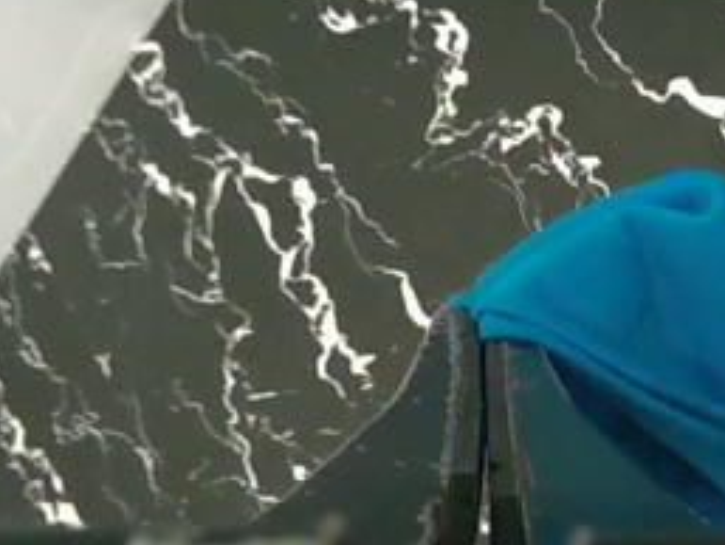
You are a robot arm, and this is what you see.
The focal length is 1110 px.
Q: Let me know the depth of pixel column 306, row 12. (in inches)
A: 22.3
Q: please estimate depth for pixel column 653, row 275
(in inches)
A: 5.8
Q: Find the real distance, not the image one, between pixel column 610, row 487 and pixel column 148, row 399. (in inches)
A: 20.3
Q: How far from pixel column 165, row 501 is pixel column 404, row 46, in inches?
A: 9.8
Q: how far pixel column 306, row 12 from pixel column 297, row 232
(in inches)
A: 4.6
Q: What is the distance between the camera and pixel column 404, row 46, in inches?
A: 20.2
